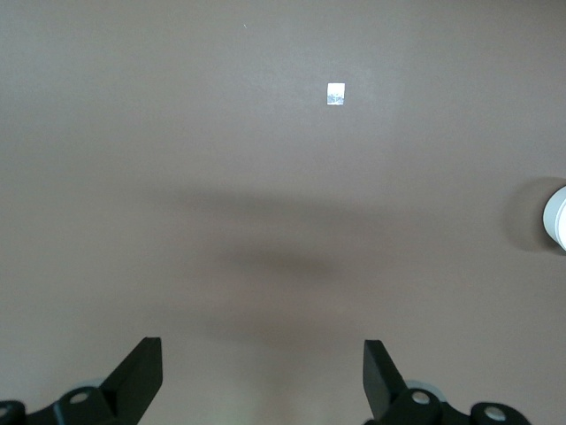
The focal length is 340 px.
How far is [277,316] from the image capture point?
60.0cm

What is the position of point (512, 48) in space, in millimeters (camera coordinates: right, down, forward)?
(318, -235, 476)

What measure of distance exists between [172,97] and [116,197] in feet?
0.618

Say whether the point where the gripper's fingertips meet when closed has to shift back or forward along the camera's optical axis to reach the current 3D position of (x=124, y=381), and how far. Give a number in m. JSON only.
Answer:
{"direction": "back", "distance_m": 0.048}

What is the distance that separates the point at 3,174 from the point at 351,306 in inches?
24.35

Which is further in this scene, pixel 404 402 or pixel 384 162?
pixel 384 162

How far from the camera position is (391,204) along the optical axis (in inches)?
21.28

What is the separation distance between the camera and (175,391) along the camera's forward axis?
2.141ft

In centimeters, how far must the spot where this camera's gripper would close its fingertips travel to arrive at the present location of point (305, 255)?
40.7

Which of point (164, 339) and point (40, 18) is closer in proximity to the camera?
point (40, 18)

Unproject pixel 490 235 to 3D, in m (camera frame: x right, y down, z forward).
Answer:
(0.328, 0.031, 0.545)

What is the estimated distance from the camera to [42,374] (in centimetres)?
65.7

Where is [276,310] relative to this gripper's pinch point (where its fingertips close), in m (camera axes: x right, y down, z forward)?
(-0.006, 0.101, 0.433)

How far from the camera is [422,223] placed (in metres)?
0.546

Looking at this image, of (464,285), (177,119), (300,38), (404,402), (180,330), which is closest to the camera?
(404,402)

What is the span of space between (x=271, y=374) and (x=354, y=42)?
0.572 metres

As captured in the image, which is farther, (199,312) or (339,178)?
(199,312)

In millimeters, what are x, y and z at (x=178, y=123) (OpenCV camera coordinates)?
(-165, -142, 525)

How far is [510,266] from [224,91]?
0.534 m

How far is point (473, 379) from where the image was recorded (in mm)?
611

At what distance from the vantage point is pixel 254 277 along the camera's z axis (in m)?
0.583

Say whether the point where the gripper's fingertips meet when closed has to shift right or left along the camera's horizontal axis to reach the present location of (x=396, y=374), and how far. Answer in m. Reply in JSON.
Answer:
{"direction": "right", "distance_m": 0.049}

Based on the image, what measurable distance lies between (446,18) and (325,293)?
44.9cm

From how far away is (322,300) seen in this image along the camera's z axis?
0.588m

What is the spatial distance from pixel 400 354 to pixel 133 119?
0.594 metres

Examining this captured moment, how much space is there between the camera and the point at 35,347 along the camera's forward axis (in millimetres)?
641

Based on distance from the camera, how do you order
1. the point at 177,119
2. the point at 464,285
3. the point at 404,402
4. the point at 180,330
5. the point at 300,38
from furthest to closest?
the point at 180,330, the point at 464,285, the point at 177,119, the point at 300,38, the point at 404,402
